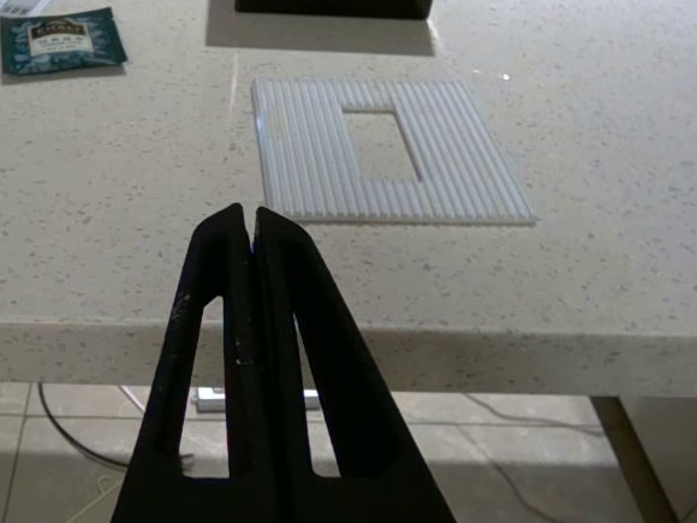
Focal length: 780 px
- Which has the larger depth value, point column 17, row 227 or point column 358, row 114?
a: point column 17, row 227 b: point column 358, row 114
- b: point column 358, row 114
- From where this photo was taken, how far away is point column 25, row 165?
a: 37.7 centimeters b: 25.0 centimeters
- a: 37.7 centimeters
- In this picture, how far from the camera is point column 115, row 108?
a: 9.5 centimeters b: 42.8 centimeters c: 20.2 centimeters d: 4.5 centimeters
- b: 42.8 centimeters
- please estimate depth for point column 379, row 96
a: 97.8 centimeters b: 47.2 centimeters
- b: 47.2 centimeters
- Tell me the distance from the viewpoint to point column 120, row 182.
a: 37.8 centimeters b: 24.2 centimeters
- a: 37.8 centimeters
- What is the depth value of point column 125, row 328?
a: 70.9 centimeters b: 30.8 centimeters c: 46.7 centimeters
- b: 30.8 centimeters
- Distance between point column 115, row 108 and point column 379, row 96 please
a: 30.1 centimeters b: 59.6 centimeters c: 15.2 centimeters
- c: 15.2 centimeters
